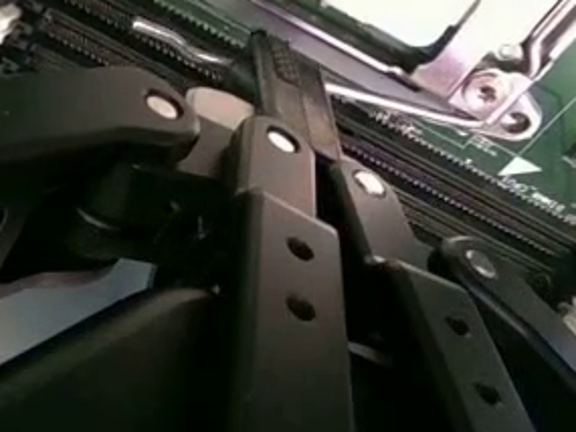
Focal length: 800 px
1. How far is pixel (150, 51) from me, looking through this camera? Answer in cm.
About 16.8 cm.
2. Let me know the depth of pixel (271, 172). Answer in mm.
Depth: 111 mm.
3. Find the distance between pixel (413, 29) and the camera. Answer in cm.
Around 15.5 cm.
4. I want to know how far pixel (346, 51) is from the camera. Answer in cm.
That's 16.1 cm.
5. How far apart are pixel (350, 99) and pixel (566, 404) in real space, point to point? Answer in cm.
Close to 8.5 cm.
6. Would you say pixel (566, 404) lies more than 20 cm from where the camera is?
No.
